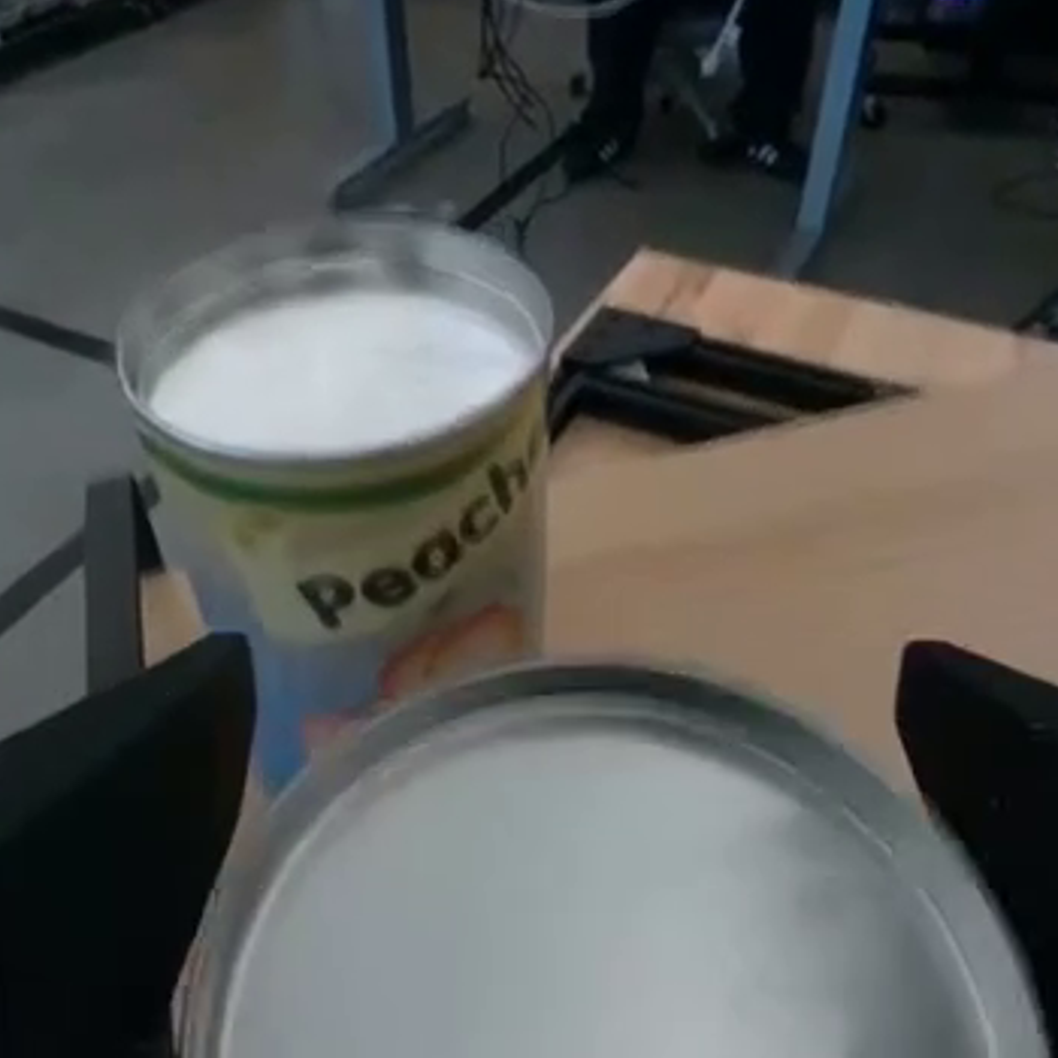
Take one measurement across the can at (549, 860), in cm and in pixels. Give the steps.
Real size ≈ 6.1 cm
Endpoints: (231, 860), (962, 860)
Size in the image = 962 - 231 = 731 px
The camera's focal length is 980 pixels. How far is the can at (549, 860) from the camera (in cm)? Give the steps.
Distance = focal length · real size / size in the image = 980 · 6.1 / 731 = 8.2 cm
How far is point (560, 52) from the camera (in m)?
2.874
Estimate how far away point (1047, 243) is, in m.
2.304
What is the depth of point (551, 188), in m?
2.620
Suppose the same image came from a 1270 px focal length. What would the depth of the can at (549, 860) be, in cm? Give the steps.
Distance = focal length · real size / size in the image = 1270 · 6.1 / 731 = 10.6 cm
